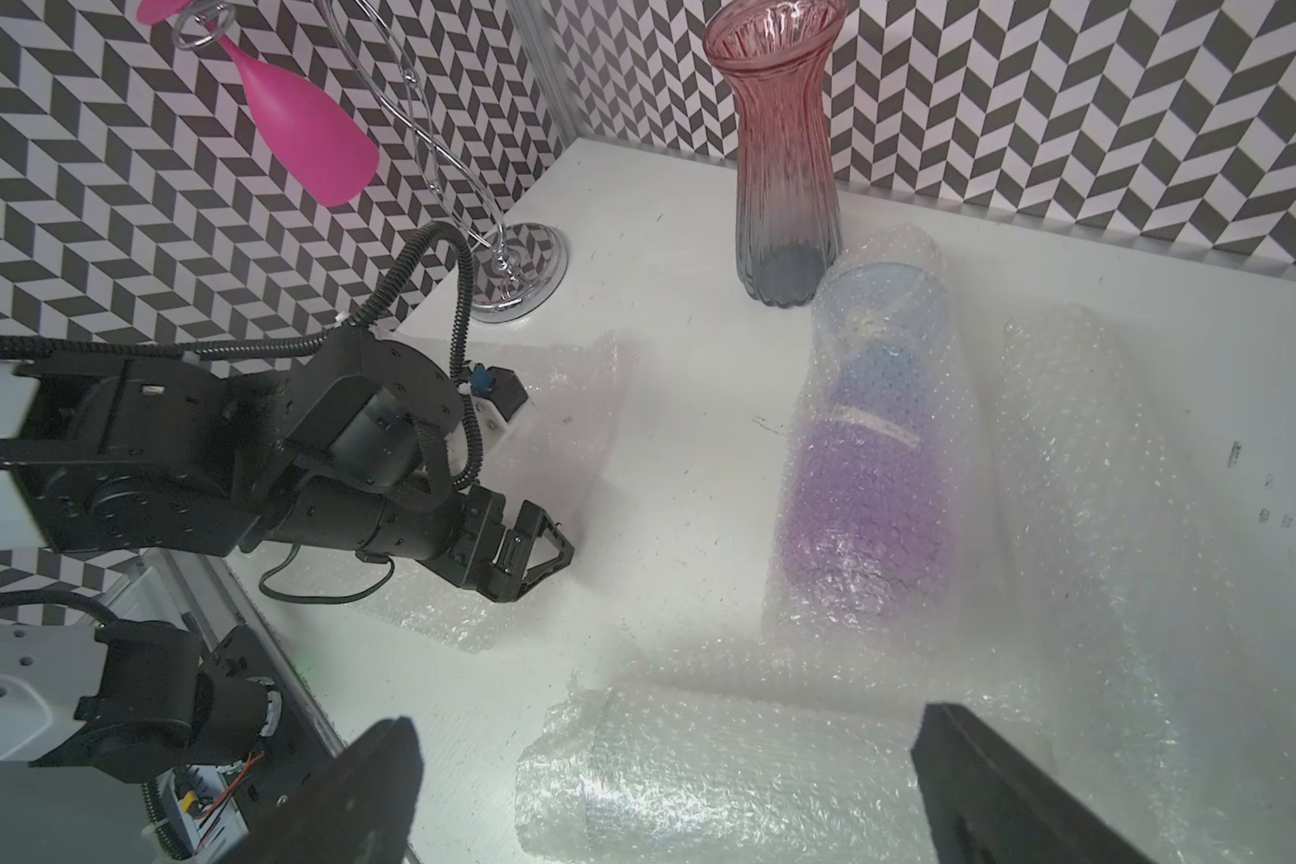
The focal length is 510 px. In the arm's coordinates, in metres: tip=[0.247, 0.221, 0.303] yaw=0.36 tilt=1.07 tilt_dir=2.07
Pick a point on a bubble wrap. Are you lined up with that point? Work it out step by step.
Bubble wrap: at (671, 782)
Where the gripper would land, going straight down: (721, 787)
Error right in the image ~ -0.025 m
Error up in the image ~ 0.002 m
Image right, in the arm's axes = (cos(yaw), sin(yaw)) = (cos(0.36), sin(0.36)) = (0.936, 0.352)
Image up, in the arm's axes = (-sin(yaw), cos(yaw)) = (-0.352, 0.936)
Move = error right * image right + error up * image up = -0.025 * (0.936, 0.352) + 0.002 * (-0.352, 0.936) = (-0.024, -0.007) m
Target = tip + move = (0.247, 0.221) + (-0.024, -0.007) = (0.223, 0.214) m
Length of the move = sqrt((-0.024)**2 + (-0.007)**2) = 0.025 m
Lined up (within 0.02 m)? 0.025 >= 0.02, so no
